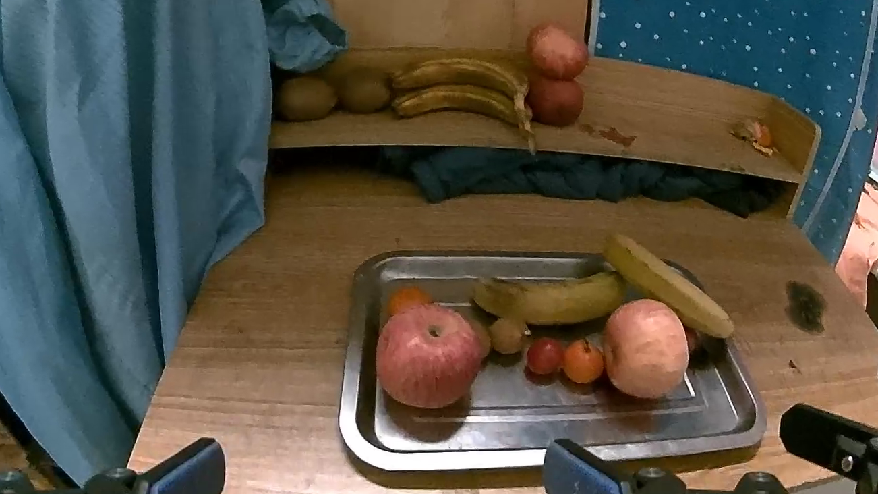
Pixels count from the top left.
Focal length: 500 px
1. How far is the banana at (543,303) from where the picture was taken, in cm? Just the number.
34.4
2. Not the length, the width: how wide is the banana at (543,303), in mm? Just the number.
31
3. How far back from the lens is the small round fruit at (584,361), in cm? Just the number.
31.2
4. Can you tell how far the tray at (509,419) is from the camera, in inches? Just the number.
12.0
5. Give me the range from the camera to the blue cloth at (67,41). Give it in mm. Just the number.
229
